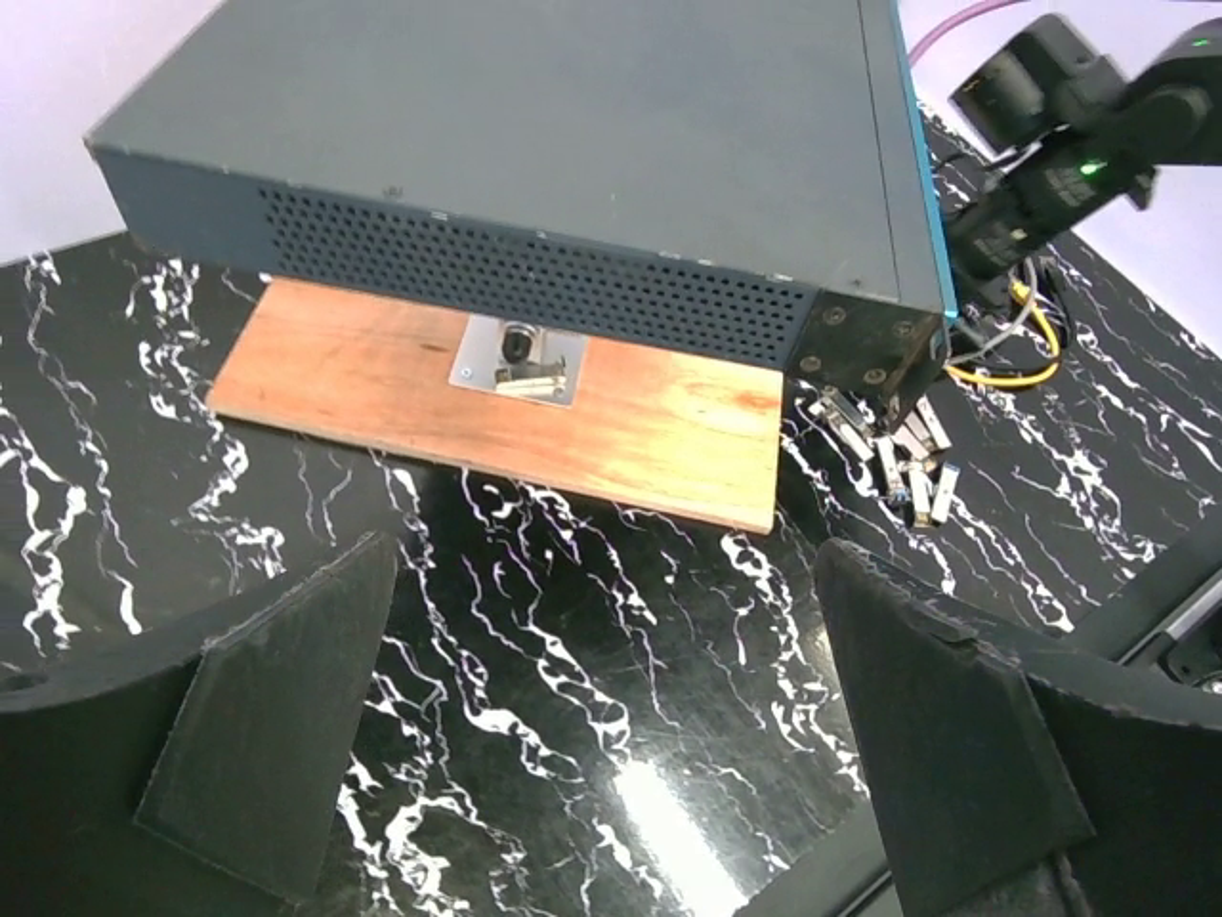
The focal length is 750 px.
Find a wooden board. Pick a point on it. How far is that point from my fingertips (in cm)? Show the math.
Where the fingertips would meet: at (604, 562), depth ~ 14.9 cm
Wooden board: at (669, 430), depth ~ 59.8 cm
Ahead = object depth - fingertip depth = 59.8 - 14.9 = 44.9 cm
Right of the fingertips ~ 4.6 cm
Down from the fingertips ~ -4.7 cm
Total distance = sqrt(ahead**2 + right**2 + down**2) = sqrt(44.9**2 + 4.6**2 + (-4.7)**2) = 45.4 cm
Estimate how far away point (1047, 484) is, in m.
0.64
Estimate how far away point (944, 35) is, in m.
0.90
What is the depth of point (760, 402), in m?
0.63
